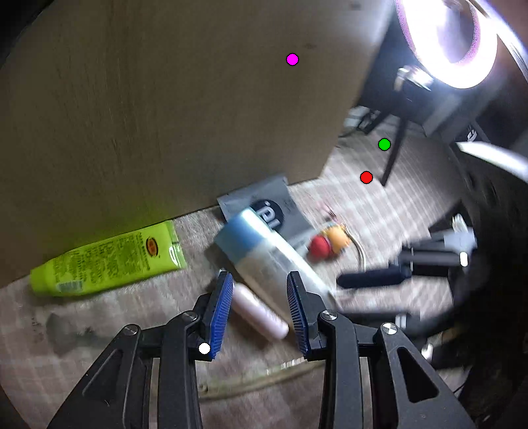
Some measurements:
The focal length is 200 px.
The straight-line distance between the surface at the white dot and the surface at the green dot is 51.0 cm.
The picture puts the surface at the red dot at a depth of 29.0 cm.
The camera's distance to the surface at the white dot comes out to 6.2 cm.
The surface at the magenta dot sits 9.7 cm from the camera.
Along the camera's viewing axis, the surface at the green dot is 39.2 cm out.
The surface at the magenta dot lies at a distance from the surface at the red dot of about 24.6 cm.
